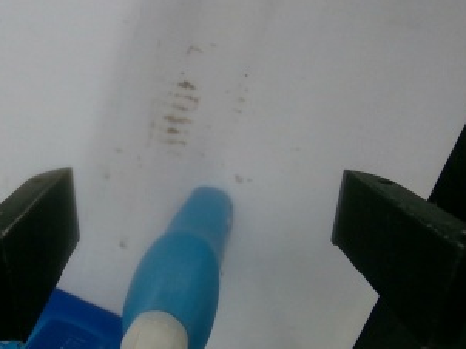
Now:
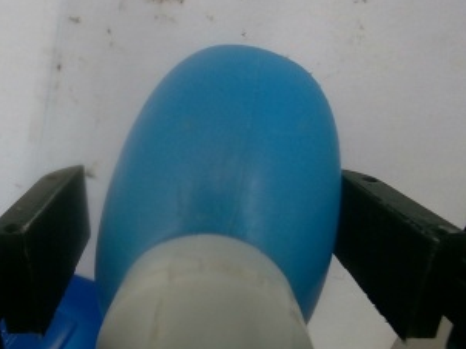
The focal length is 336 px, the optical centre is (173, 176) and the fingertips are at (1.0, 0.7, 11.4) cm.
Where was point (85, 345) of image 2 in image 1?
out of view
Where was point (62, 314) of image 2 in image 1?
[97, 336]
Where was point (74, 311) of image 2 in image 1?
[107, 335]
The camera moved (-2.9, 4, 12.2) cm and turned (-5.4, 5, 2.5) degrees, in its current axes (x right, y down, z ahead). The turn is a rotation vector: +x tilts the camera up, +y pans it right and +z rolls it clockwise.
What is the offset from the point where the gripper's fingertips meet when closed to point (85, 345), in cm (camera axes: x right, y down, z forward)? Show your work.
In image 1: out of view, so can't triangulate
Depth by eye ≈ 21.1 cm
Right of the camera = (x − centre x) × depth / focal length = (85 − 173) × 21.1 / 336 = -5.5 cm
Down from the camera = (y − centre y) × depth / focal length = (345 − 176) × 21.1 / 336 = 10.6 cm
From the fingertips = (right, down, depth) − fingertips = (-5.5, 10.6, 21.1) − (1.0, 0.7, 11.4) = (-6.5, 9.9, 9.7) cm
Between the fingers? no
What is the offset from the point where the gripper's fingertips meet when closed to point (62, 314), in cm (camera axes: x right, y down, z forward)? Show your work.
In image 1: (97, 336)
Lens distortion: small, but there's too little parallax to triangulate reliably
Depth by eye ≈ 22.7 cm
Right of the camera = (x − centre x) × depth / focal length = (62 − 173) × 22.7 / 336 = -7.5 cm
Down from the camera = (y − centre y) × depth / focal length = (314 − 176) × 22.7 / 336 = 9.3 cm
From the fingertips = (right, down, depth) − fingertips = (-7.5, 9.3, 22.7) − (1.0, 0.7, 11.4) = (-8.5, 8.6, 11.3) cm
Between the fingers? no
